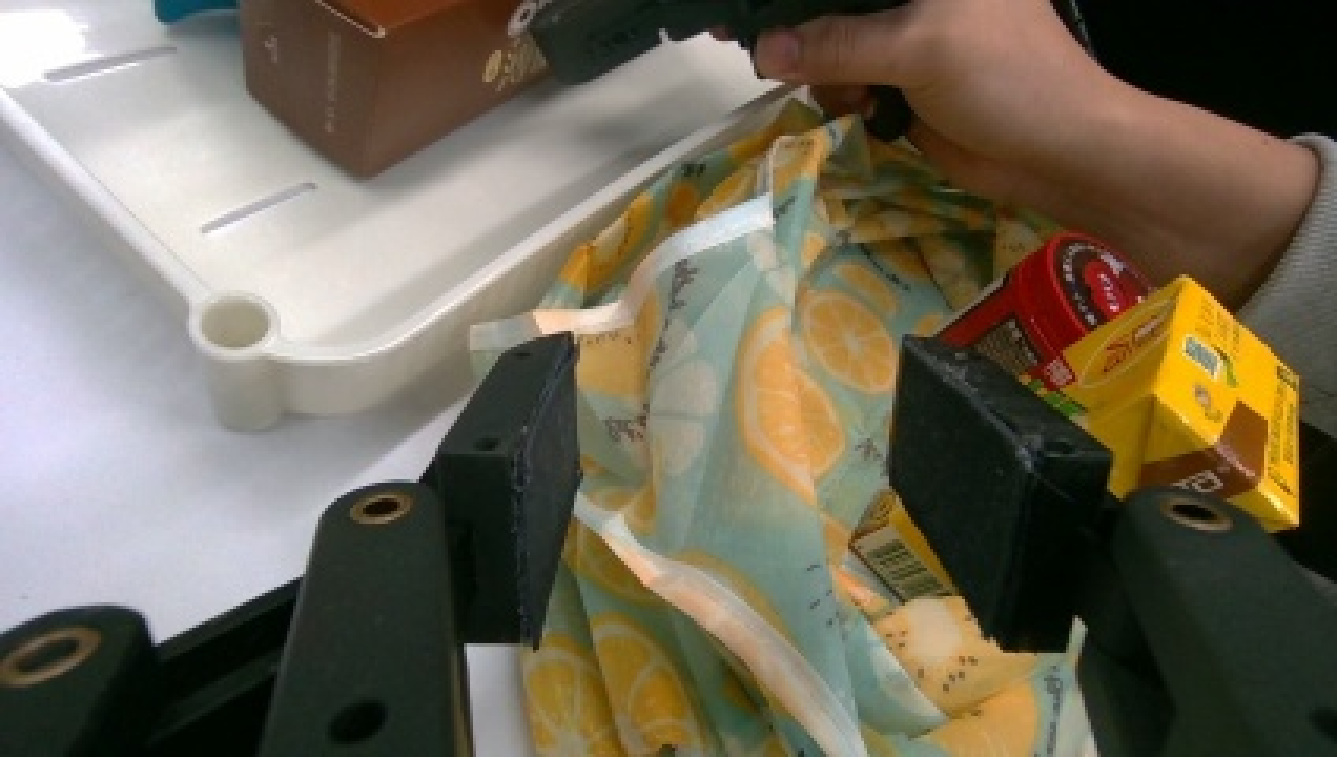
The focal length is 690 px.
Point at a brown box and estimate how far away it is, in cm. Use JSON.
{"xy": [373, 70], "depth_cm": 18.4}
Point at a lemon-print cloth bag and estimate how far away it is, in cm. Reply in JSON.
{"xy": [871, 673], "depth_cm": 12.2}
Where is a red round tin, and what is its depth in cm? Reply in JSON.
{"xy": [1073, 285], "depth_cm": 22.4}
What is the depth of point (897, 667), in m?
0.124
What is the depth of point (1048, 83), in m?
0.225
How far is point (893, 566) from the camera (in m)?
0.218
